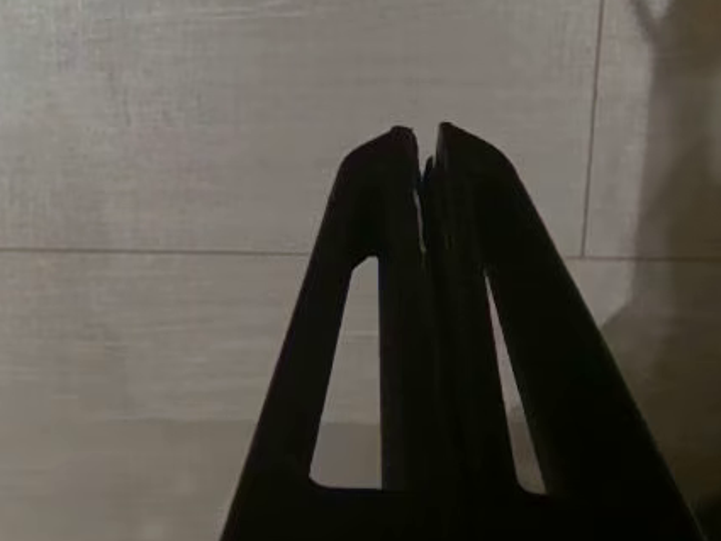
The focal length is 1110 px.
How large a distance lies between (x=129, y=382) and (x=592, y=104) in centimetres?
26.0

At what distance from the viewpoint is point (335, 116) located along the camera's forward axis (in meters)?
0.506

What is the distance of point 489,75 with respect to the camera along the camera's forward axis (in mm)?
500

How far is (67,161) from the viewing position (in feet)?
1.680

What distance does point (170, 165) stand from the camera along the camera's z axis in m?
0.513

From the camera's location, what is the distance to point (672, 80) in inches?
19.75

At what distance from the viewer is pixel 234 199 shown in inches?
20.43

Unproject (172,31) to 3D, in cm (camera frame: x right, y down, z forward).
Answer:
(-8.5, -10.8, 49.2)

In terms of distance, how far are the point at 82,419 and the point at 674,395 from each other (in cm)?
29.3

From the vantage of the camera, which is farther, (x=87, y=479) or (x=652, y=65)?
(x=87, y=479)

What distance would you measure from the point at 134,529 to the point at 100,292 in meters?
0.132

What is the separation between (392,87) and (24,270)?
0.197 metres

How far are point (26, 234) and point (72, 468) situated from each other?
126mm

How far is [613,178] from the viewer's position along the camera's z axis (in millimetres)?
517

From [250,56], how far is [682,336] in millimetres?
246

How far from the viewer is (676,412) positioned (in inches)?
21.92

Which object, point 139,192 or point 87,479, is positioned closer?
point 139,192

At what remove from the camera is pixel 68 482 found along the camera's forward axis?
0.570 meters

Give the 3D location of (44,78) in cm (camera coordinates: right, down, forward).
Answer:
(-14.4, -8.8, 49.9)

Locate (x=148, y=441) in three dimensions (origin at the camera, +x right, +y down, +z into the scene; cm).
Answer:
(-10.7, 8.5, 56.1)
